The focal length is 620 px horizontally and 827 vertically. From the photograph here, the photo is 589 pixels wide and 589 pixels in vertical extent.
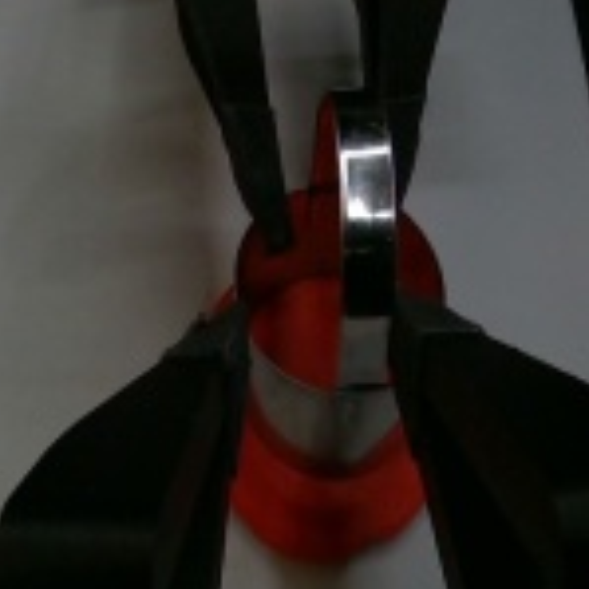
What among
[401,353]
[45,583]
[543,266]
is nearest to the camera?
[45,583]

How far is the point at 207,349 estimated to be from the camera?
0.114m

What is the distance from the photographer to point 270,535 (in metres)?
0.179

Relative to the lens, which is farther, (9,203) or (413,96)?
(9,203)

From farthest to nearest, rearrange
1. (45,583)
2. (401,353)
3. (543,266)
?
(543,266), (401,353), (45,583)

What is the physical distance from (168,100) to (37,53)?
0.064 meters

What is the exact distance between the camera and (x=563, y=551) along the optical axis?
0.236 ft

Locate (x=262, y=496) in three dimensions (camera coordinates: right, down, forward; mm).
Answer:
(-9, 42, 177)

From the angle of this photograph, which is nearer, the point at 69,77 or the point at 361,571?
the point at 361,571

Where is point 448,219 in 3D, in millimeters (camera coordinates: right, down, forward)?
(56, -21, 225)

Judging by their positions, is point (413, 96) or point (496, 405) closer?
point (496, 405)

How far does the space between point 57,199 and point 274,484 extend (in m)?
0.123

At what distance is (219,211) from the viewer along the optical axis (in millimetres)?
228

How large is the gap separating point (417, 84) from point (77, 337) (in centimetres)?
12.9

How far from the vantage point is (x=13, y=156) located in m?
0.241

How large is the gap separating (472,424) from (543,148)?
16.4cm

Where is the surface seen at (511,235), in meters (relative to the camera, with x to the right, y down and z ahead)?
(0.078, -0.016, 0.222)

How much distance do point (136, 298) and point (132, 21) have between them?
10.4 centimetres

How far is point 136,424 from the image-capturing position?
90 mm

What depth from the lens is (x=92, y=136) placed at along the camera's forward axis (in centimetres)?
24.3

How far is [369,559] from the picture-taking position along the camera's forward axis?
0.183 metres

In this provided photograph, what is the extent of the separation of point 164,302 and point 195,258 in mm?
16

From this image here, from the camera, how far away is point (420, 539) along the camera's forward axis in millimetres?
185
